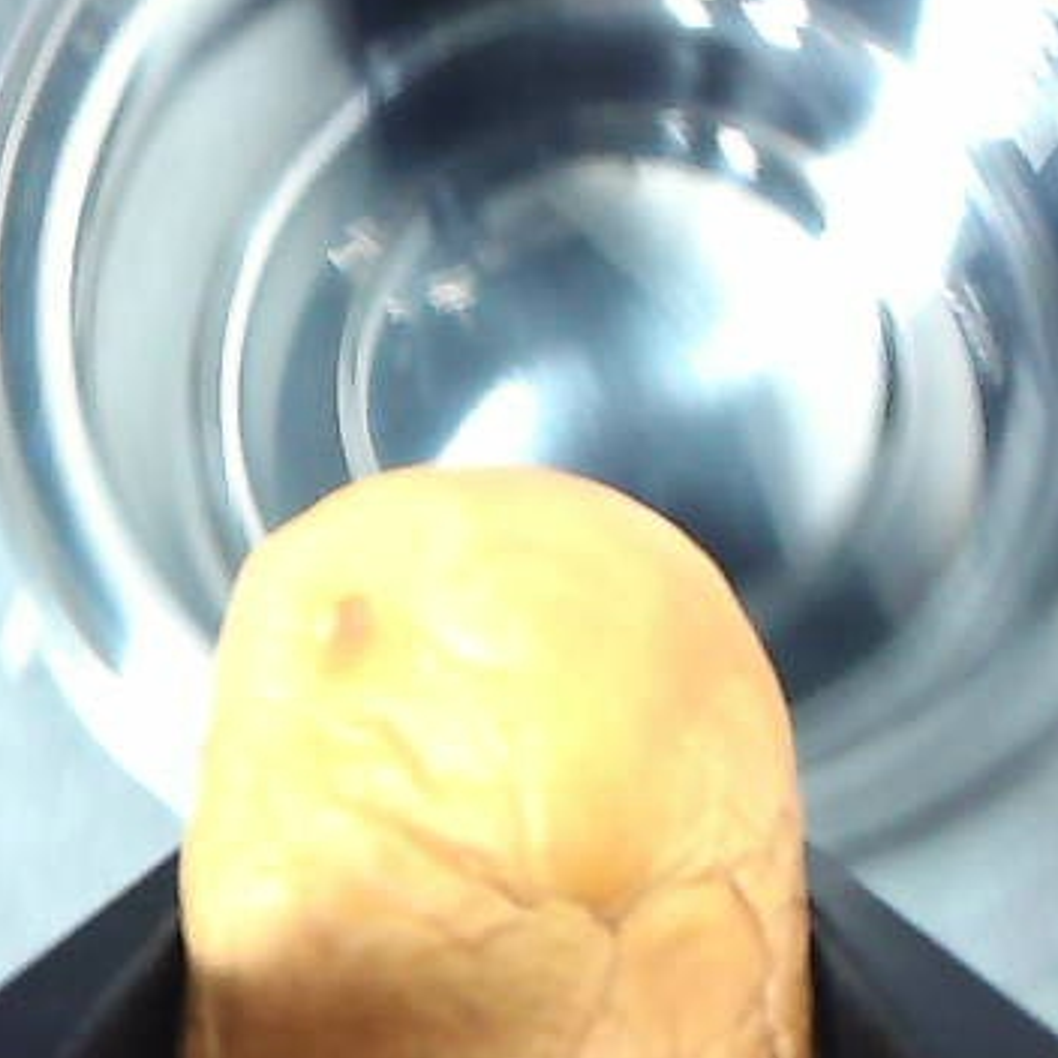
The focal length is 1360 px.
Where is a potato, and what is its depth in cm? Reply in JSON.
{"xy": [497, 885], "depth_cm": 8.5}
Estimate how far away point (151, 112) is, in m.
0.273
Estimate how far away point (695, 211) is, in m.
0.328
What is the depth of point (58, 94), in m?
0.258
